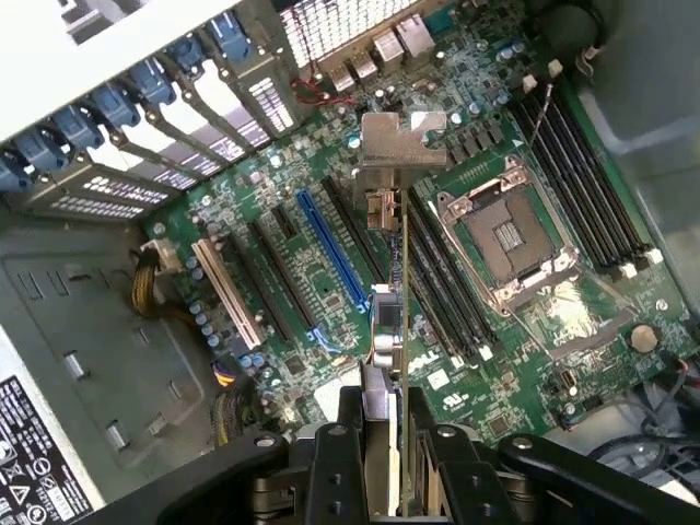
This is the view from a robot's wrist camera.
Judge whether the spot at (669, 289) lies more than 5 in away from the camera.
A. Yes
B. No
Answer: A
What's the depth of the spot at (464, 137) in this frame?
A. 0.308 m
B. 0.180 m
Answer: A
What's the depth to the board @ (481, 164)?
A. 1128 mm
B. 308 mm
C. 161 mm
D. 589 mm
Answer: B
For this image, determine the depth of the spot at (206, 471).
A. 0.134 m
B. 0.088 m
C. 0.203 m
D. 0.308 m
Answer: B
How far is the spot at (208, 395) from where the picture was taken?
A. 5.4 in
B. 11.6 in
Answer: B
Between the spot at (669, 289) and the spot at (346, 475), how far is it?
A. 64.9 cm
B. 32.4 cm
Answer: B
